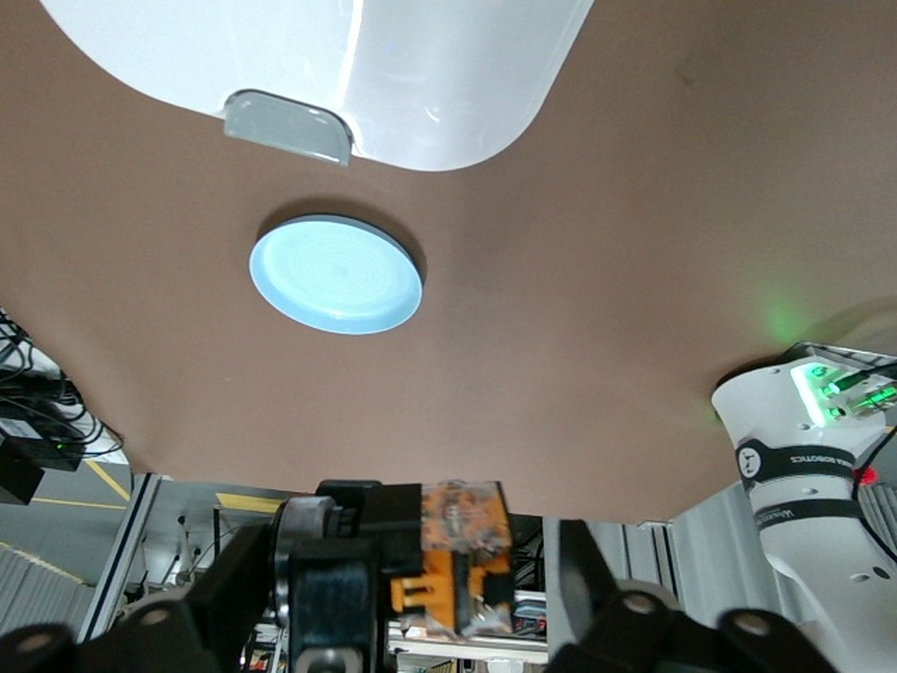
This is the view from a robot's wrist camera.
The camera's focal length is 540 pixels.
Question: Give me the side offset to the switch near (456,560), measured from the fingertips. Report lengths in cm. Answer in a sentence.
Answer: My estimate is 1 centimeter to the right.

